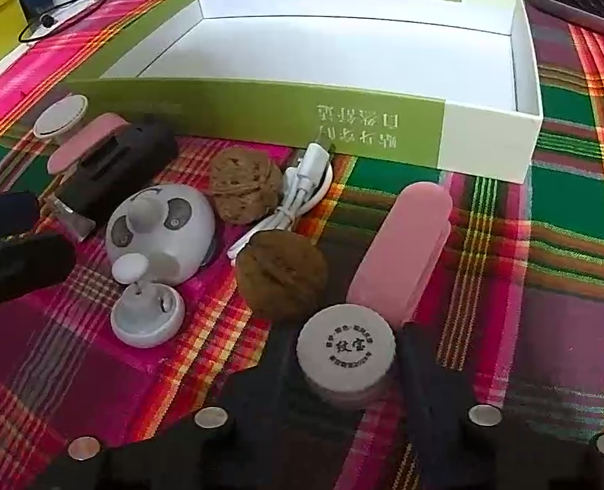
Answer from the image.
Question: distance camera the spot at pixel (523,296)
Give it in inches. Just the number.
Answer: 5.1

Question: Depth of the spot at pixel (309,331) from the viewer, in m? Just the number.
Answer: 0.117

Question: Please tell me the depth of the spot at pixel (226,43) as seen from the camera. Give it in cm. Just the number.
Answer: 27.1

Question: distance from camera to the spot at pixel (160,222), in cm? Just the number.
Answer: 14.9

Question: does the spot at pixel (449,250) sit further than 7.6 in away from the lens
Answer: no

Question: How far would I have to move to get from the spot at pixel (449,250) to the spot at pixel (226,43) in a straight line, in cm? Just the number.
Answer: 21.7

